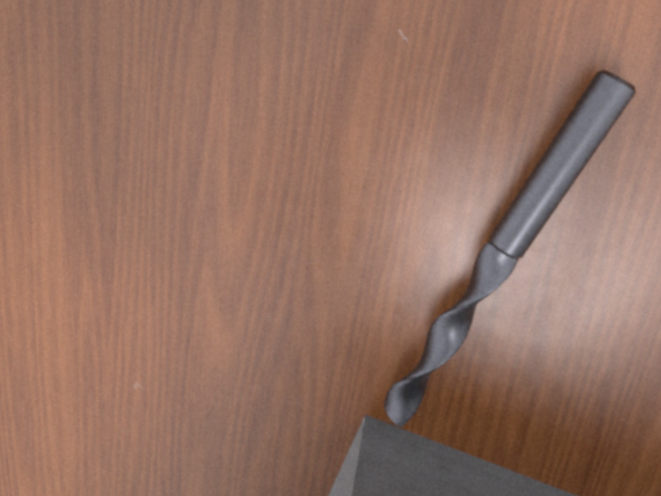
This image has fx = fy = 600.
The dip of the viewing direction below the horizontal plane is 68 deg.
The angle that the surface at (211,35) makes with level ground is 0 deg.
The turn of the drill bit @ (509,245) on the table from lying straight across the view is 63 deg.
